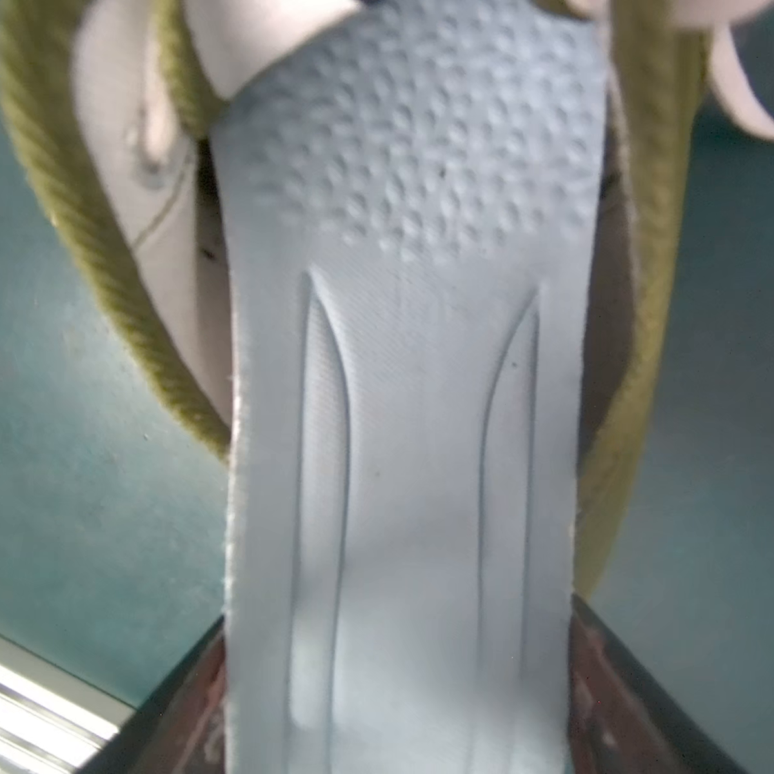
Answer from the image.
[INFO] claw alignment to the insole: Left by 2 millimeters, up by 87 millimeters
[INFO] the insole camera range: 62 millimeters
